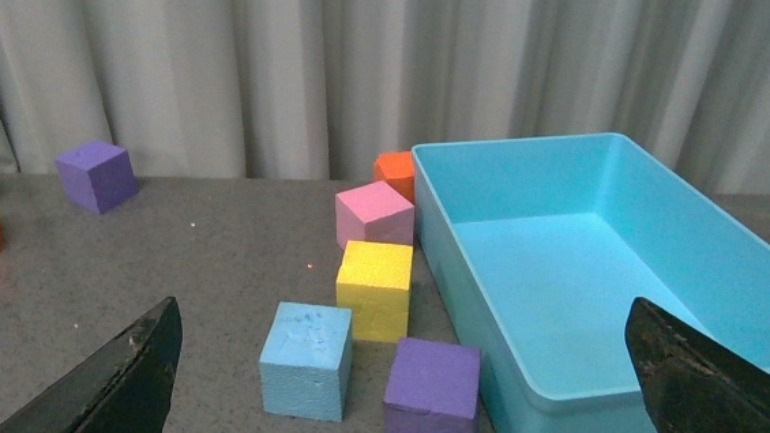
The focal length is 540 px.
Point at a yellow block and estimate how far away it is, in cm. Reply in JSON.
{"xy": [375, 289], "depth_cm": 43.2}
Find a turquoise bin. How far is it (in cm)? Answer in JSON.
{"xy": [511, 402], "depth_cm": 34.1}
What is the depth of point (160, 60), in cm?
64.1
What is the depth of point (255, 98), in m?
0.70
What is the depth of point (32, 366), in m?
0.44
